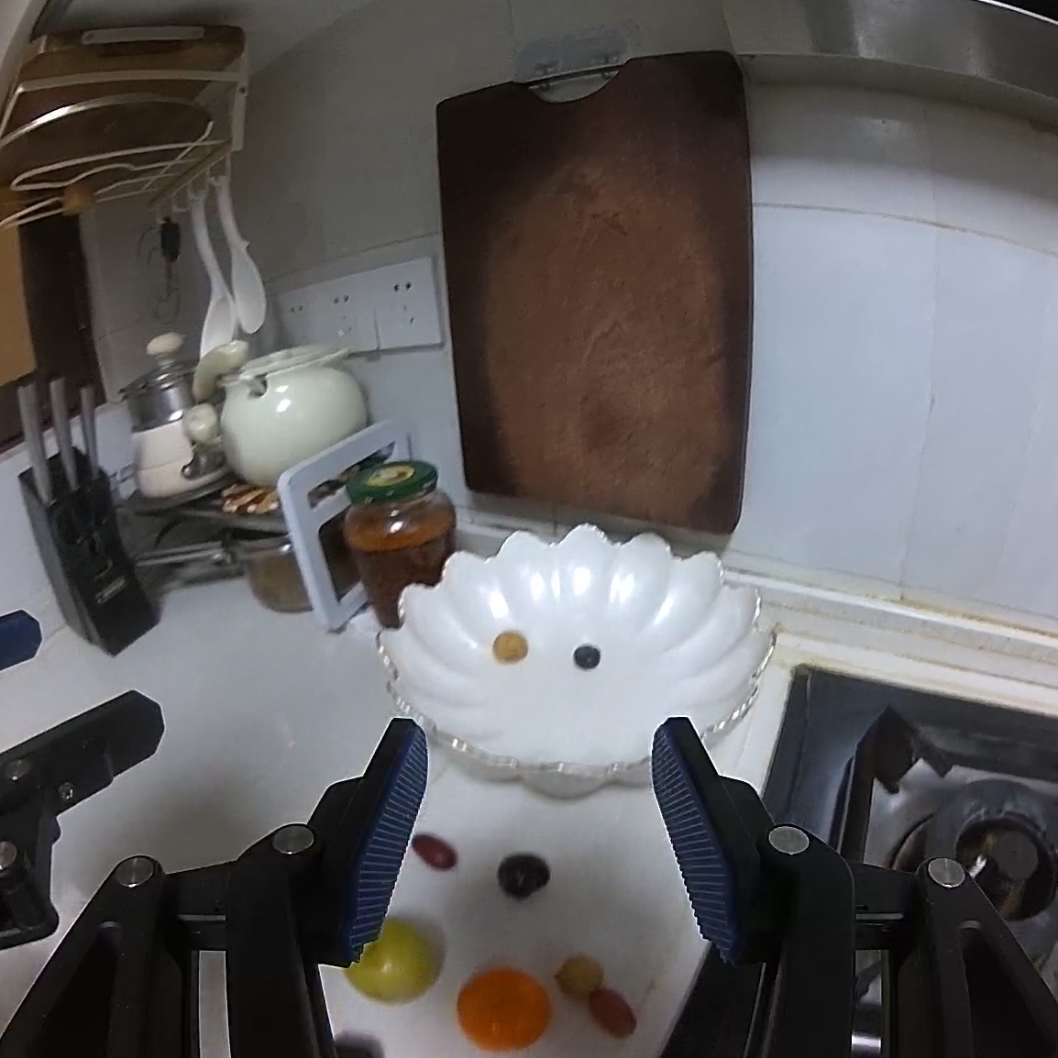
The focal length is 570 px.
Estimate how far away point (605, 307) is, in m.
0.405
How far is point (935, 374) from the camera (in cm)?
32.5
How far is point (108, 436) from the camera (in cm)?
60.3
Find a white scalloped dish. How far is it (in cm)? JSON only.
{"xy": [564, 719], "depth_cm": 40.6}
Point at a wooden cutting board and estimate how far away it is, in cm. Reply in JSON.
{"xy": [594, 218], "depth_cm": 37.1}
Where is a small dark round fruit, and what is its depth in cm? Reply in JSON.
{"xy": [523, 876], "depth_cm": 28.0}
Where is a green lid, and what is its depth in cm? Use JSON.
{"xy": [401, 479], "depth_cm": 46.7}
